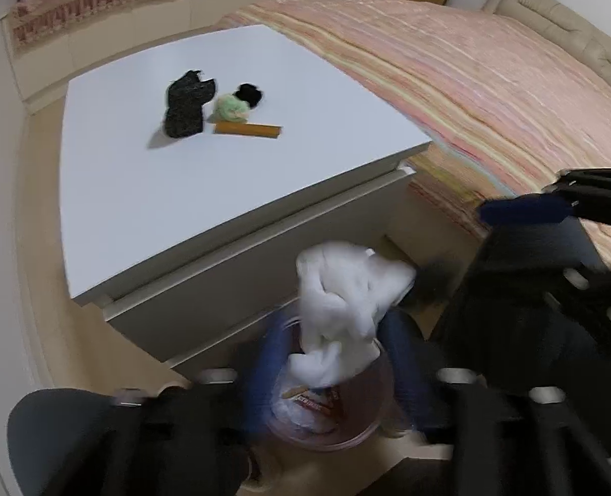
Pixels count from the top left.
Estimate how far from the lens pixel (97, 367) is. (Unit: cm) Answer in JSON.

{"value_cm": 56.2}

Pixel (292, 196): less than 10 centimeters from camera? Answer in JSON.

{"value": false}

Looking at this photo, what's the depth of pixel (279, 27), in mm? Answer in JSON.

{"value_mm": 689}

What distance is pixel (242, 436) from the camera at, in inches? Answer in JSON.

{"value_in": 2.6}

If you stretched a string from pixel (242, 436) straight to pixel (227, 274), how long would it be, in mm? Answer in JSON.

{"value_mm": 205}

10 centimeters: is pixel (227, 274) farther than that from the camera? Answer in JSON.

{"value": true}

